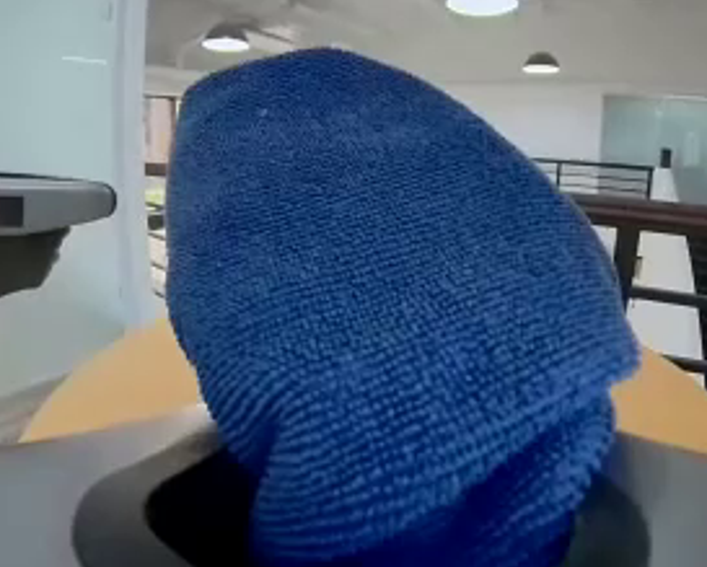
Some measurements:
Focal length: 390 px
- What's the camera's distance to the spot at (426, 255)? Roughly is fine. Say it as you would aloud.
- Seven centimetres
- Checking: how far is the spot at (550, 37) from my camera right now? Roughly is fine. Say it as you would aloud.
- Four hundred thirty-three centimetres
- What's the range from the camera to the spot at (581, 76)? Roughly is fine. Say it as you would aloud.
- Four hundred thirty-eight centimetres
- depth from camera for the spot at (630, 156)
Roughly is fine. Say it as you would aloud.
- Four hundred fifty-seven centimetres
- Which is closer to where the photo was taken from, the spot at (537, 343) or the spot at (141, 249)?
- The spot at (537, 343)
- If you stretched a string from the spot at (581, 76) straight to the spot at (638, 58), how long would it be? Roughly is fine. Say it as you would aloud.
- Eighty-three centimetres
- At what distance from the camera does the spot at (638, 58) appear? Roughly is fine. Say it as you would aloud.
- Three hundred ninety-one centimetres
